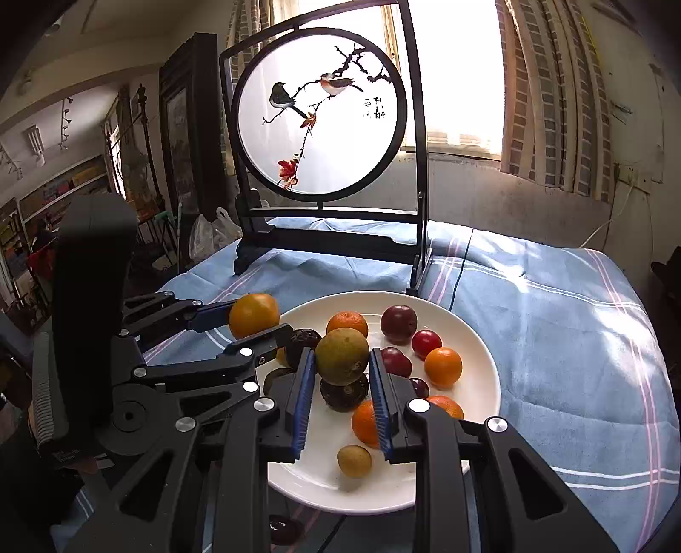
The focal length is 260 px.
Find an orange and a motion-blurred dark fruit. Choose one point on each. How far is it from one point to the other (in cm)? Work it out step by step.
Orange: at (254, 314), depth ≈ 17.0 cm
Motion-blurred dark fruit: at (398, 319), depth ≈ 27.9 cm
Difference across the image ≈ 12.2 cm
Depth difference = 27.9 − 17.0 = 10.9 cm
Straight-line distance = √(difference across the image² + depth difference²) = √(12.2² + 10.9²) = 16.4 cm
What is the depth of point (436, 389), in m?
0.231
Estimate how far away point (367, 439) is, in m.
0.181
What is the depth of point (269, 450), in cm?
6.5
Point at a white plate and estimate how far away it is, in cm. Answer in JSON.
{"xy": [315, 480], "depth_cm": 16.7}
